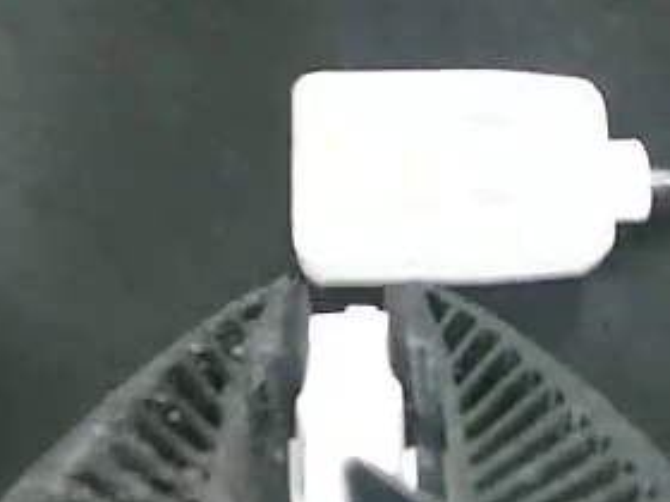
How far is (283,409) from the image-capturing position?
11.9 centimetres

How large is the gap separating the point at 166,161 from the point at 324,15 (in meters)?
0.04

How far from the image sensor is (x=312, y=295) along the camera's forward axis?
182 millimetres

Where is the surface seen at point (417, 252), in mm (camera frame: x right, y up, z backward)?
(12, 0, -164)

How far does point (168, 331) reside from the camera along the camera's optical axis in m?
0.18

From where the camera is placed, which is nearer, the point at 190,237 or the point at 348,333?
the point at 348,333

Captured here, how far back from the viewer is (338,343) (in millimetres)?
129

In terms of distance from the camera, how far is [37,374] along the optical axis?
185 mm

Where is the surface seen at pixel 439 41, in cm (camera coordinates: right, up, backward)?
(1.8, 3.6, -18.5)

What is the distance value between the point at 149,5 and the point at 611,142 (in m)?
0.08

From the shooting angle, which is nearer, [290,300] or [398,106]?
[290,300]

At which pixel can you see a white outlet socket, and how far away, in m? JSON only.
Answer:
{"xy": [448, 178], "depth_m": 0.164}

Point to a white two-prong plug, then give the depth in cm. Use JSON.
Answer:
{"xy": [345, 424], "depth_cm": 12.0}

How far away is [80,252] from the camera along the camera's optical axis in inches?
7.32

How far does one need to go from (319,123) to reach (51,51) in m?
0.05

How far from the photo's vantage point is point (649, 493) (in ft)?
0.31

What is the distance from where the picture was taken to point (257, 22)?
0.612 ft

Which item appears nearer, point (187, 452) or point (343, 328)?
point (187, 452)
